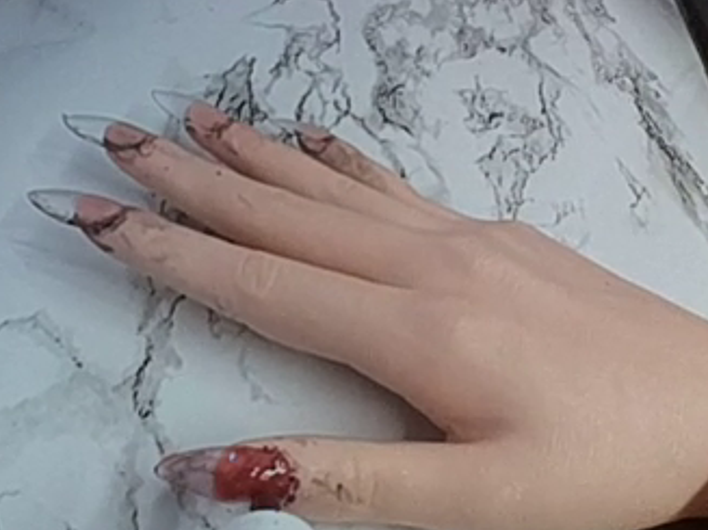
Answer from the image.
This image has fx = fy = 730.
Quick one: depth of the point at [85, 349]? 6.2 in.
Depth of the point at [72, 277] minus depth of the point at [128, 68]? -2.1 in.
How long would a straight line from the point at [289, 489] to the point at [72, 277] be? 3.0 in.
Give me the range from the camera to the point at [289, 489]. 5.2 in.
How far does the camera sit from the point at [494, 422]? 5.8 in.
